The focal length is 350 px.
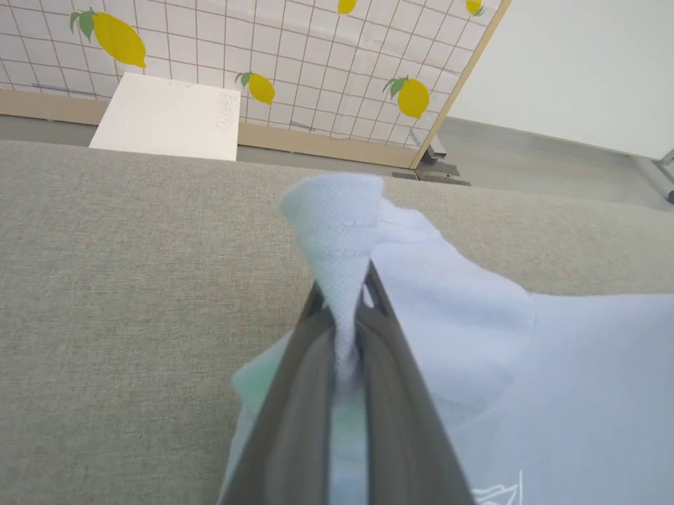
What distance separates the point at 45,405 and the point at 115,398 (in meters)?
0.028

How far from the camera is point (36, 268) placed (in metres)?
0.179

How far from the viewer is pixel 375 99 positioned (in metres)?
0.750

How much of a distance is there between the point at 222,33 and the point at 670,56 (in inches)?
51.01

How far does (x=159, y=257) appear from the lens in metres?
0.203

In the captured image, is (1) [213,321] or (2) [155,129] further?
(2) [155,129]

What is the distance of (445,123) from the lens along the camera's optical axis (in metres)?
1.147

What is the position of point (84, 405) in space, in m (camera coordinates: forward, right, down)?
(0.150, -0.113, 0.068)

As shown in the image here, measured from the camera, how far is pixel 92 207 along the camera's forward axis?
0.213 meters

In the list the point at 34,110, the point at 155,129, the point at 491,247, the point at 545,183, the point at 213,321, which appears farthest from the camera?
the point at 545,183

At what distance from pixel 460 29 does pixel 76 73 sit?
0.748m

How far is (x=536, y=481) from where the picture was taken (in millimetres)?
174

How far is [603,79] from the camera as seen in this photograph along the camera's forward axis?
1.007 meters

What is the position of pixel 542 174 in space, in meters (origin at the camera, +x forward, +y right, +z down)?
(1.163, 0.711, -0.273)

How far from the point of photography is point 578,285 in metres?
0.292

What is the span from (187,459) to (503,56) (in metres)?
1.113

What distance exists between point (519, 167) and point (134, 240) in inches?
48.62

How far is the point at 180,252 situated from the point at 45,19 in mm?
648

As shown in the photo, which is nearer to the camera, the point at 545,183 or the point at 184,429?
the point at 184,429

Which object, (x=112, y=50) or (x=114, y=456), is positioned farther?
(x=112, y=50)

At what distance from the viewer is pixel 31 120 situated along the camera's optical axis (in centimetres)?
67.8

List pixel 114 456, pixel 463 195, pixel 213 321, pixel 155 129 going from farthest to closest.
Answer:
1. pixel 155 129
2. pixel 463 195
3. pixel 213 321
4. pixel 114 456

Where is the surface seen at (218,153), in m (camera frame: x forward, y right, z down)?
(0.577, -0.203, -0.172)
